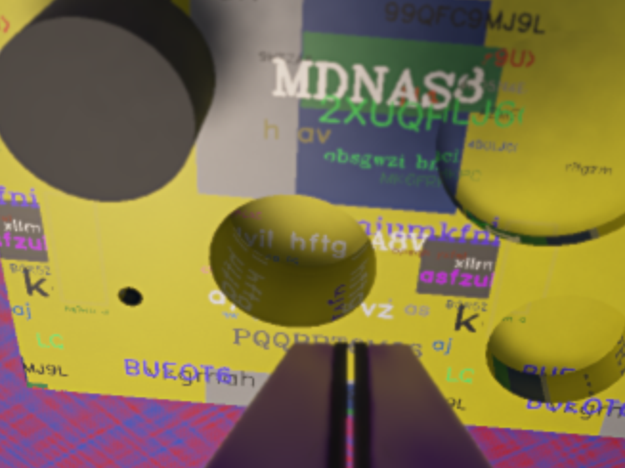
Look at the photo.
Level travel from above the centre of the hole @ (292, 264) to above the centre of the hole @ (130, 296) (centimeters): 3.7 cm
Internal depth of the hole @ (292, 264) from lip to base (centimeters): 2.1 cm
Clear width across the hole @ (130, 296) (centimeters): 0.5 cm
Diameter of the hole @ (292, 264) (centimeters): 3.5 cm
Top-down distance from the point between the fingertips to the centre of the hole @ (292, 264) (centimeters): 1.9 cm
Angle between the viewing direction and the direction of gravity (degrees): 36°
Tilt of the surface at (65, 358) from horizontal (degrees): 0°
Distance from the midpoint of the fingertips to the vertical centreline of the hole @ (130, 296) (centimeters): 5.4 cm
